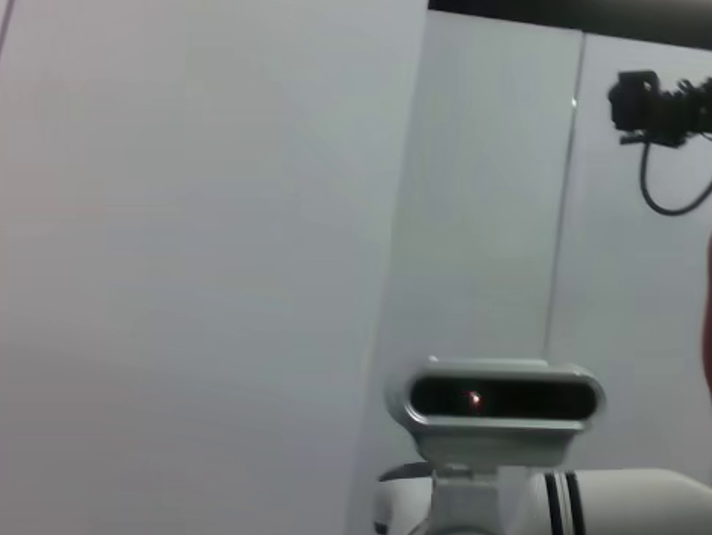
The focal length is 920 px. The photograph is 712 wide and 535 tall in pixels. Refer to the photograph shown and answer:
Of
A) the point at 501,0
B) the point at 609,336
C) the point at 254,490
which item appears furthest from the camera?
the point at 501,0

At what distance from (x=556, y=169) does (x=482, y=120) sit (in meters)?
0.147

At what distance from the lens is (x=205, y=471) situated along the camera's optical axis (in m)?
0.841

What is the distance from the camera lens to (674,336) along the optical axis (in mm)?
1465

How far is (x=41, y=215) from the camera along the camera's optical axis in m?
0.851

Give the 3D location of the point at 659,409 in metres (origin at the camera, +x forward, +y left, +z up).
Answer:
(1.445, -0.473, -0.221)

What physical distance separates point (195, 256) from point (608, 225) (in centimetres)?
84.2

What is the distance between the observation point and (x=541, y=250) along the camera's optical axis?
1.488 m

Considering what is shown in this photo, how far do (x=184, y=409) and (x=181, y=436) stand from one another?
24 millimetres

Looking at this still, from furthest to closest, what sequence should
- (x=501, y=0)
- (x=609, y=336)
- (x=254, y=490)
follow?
(x=501, y=0) → (x=609, y=336) → (x=254, y=490)

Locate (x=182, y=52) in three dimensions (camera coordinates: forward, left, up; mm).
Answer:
(901, 168, 209)

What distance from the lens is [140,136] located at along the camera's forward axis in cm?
88.1

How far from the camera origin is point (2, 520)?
803 mm

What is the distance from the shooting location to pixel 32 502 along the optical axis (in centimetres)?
81.0

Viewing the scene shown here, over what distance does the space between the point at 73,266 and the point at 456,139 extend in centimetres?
82.1

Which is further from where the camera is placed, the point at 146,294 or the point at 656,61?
the point at 656,61

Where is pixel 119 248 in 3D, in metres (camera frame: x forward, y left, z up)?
(0.862, 0.219, 0.018)

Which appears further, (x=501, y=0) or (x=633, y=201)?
(x=501, y=0)

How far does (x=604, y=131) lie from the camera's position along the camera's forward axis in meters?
1.535

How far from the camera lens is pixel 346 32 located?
93.7 cm

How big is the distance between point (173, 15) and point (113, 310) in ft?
0.961

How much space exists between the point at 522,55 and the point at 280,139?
0.784 metres

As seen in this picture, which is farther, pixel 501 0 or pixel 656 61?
pixel 501 0
